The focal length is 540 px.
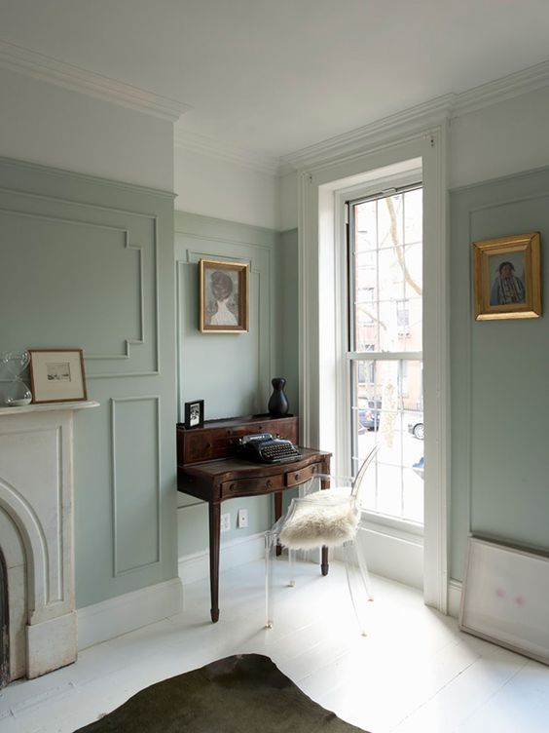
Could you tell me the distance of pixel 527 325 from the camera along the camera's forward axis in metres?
2.58

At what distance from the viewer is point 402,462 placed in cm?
332

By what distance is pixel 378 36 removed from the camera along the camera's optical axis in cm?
223

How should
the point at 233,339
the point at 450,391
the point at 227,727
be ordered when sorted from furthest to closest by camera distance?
the point at 233,339, the point at 450,391, the point at 227,727

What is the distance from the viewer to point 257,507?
3709mm

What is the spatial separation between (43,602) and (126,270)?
1594mm

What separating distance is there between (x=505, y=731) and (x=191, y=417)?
201 centimetres

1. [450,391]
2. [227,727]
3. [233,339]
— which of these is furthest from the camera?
[233,339]

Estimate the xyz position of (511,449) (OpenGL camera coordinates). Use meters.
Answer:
(1.17, -0.41, -2.66)

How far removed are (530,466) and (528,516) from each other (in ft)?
0.80

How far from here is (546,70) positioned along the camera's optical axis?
2.46 metres

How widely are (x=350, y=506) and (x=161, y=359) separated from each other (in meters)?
1.25

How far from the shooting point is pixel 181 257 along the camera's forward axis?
325 cm

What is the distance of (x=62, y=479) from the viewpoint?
2.46m

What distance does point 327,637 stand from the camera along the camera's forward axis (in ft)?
8.68

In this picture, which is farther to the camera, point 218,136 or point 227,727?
point 218,136

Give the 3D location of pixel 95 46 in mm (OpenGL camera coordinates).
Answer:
(-754, 1351, -2283)

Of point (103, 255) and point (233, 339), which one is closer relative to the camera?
point (103, 255)

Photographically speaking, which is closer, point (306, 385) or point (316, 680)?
point (316, 680)

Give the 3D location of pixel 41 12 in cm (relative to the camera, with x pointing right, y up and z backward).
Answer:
(-88, 133, -204)

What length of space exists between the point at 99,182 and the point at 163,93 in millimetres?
567

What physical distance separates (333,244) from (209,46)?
5.18 feet

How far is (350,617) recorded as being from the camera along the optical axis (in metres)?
2.85
